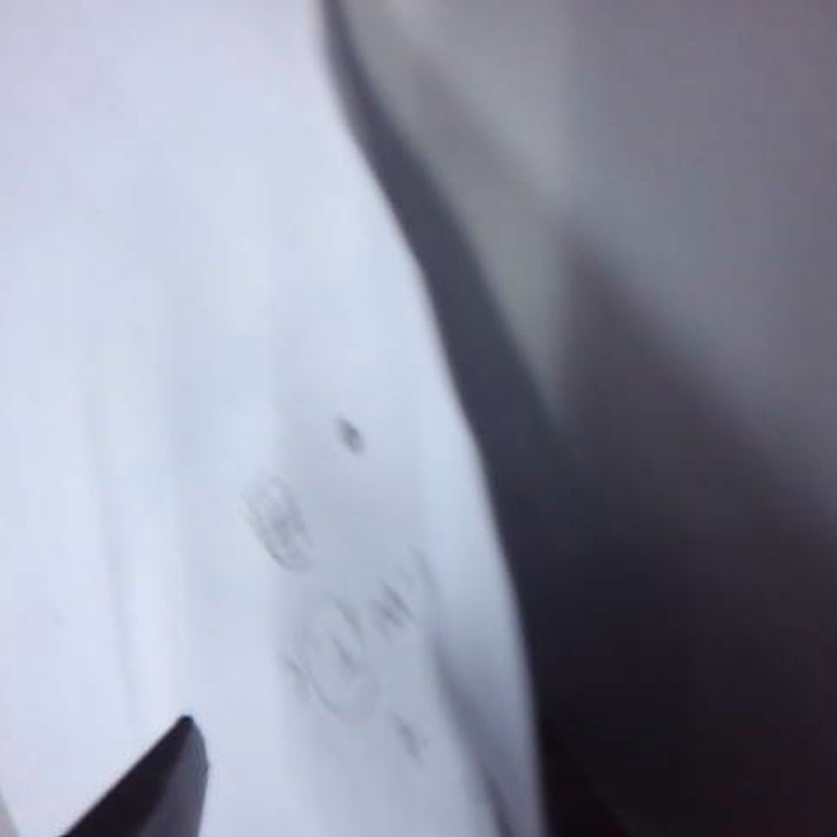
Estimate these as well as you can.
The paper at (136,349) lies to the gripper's left.
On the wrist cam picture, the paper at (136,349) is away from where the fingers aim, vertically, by 0.8 in up.
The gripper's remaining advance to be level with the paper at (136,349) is 2.2 in.
